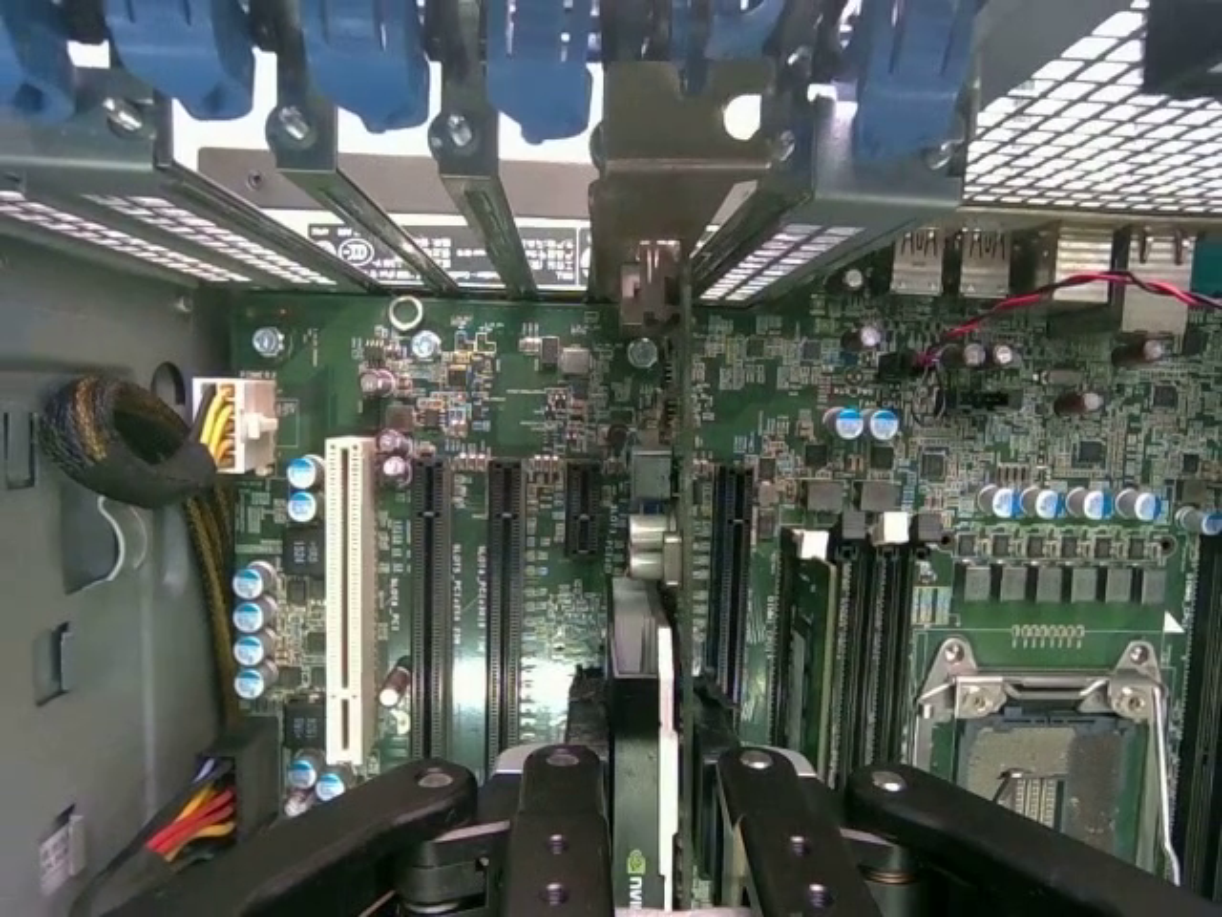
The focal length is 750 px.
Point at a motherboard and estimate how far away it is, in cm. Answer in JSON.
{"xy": [944, 543], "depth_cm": 21.4}
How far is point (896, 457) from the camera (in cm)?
21.1
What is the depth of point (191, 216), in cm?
11.9
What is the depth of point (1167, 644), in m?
0.219
